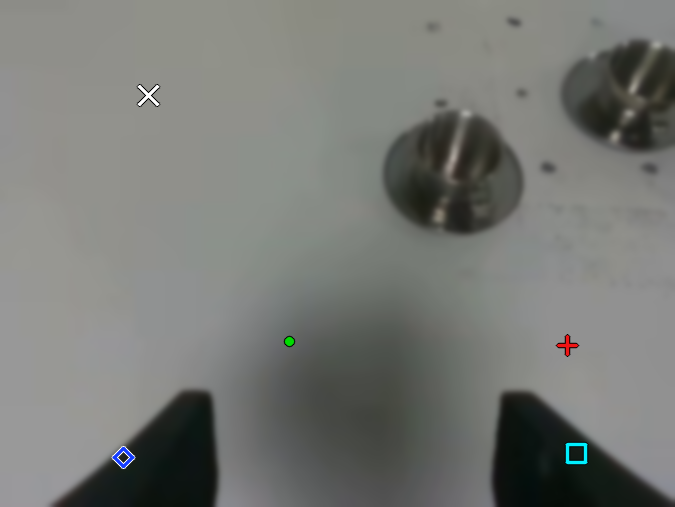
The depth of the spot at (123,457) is 8.7cm.
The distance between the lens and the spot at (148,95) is 50.2cm.
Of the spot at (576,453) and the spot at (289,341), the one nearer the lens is the spot at (576,453).
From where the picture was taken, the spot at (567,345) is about 37.0cm away.
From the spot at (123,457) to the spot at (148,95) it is 47.0cm.
